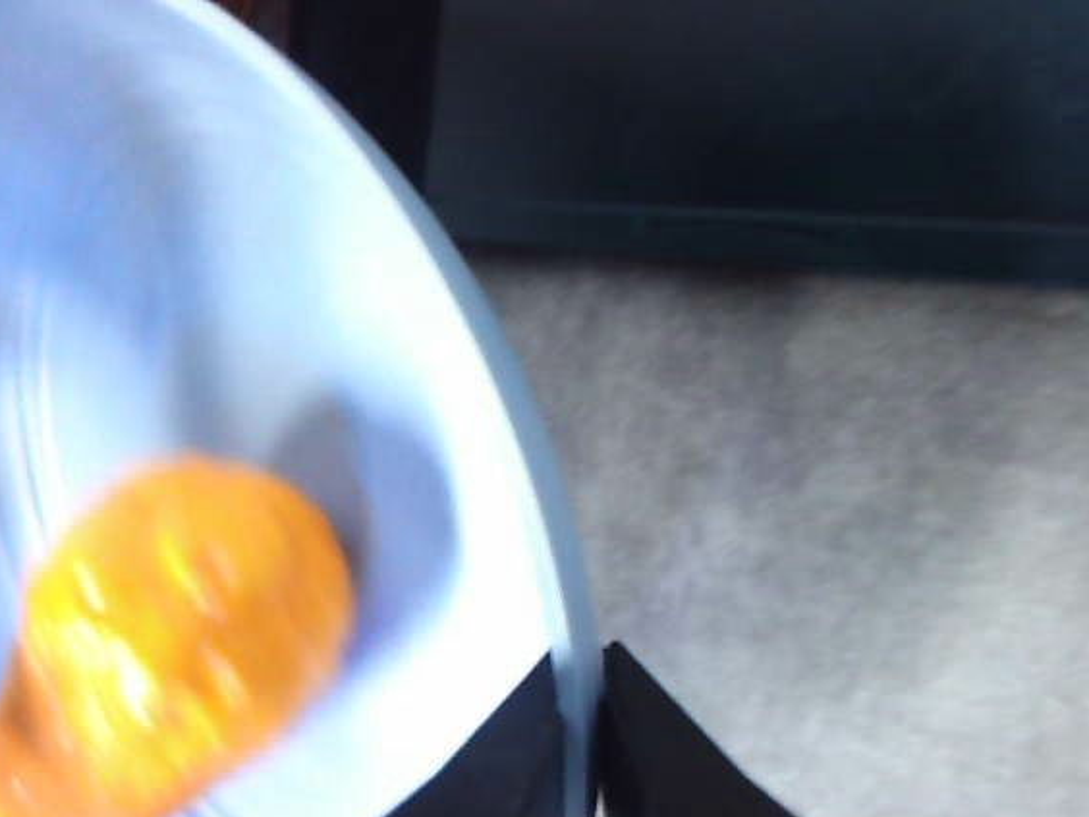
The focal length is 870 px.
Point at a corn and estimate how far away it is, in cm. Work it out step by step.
Pixel: (163, 646)
Edge pixels: (39, 562), (251, 756)
Apparent size = √((251 − 39)² + (756 − 562)²) = 287 px
Actual size ≈ 4.9 cm
Distance = focal length × actual size ÷ apparent size = 870 × 4.9 ÷ 287 = 14.9 cm
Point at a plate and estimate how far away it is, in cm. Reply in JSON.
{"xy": [182, 288], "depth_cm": 15.0}
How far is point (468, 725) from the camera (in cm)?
12.7
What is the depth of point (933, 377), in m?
0.17
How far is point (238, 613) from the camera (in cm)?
13.6
